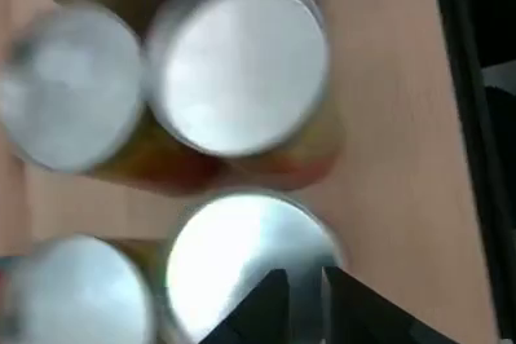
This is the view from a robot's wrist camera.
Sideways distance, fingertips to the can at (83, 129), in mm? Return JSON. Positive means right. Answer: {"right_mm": -77}
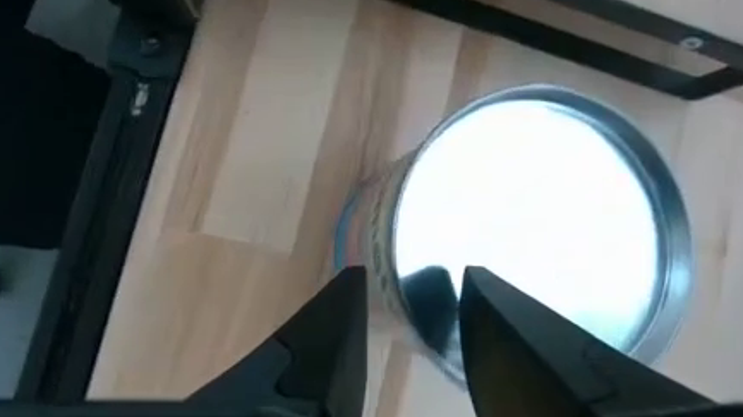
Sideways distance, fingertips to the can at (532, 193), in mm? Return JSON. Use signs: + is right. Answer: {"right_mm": 24}
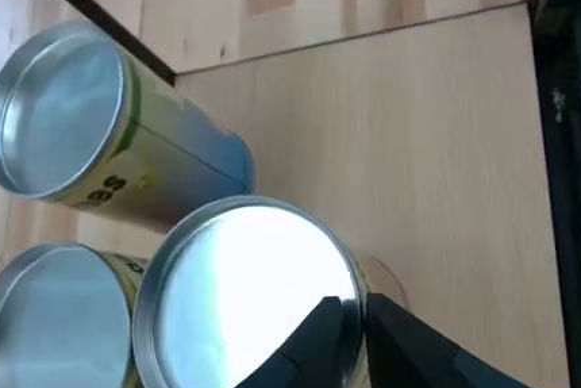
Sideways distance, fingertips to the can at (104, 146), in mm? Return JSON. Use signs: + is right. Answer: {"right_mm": -78}
